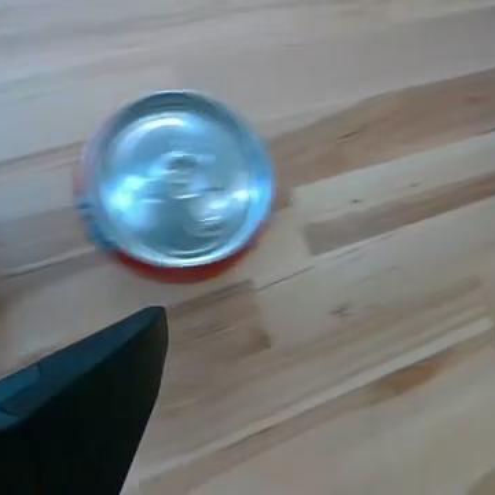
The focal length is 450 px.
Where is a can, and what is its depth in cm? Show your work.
Pixel: (175, 180)
Endpoints: (77, 179), (274, 179)
Span in the image = 274 − 77 = 197 px
Real span ≈ 6.0 cm
Depth = focal length × real span / span in the image = 450 × 6.0 / 197 = 13.7 cm
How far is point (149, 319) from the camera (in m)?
0.10
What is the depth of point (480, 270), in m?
0.31
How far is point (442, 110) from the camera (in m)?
0.31
